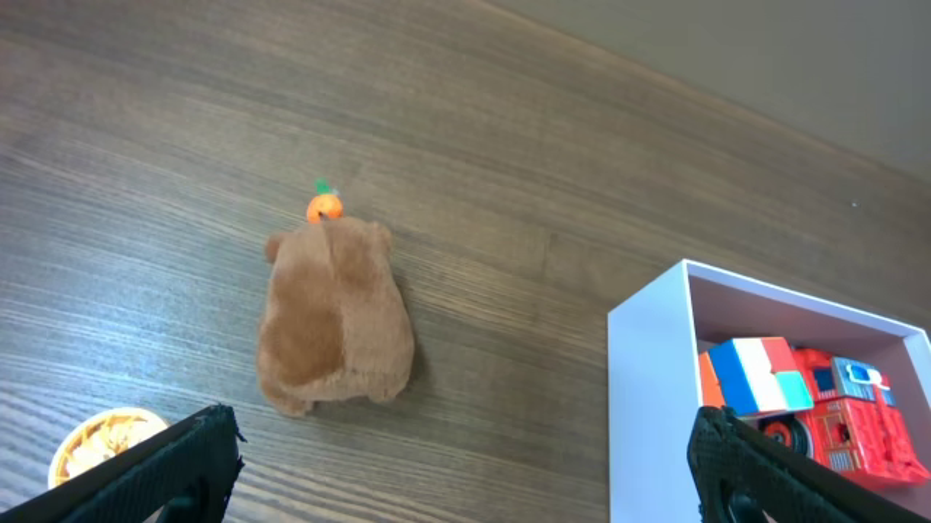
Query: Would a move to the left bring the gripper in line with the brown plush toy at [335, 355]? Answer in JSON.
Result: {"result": true}
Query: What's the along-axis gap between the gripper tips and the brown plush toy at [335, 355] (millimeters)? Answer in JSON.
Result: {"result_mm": 108}
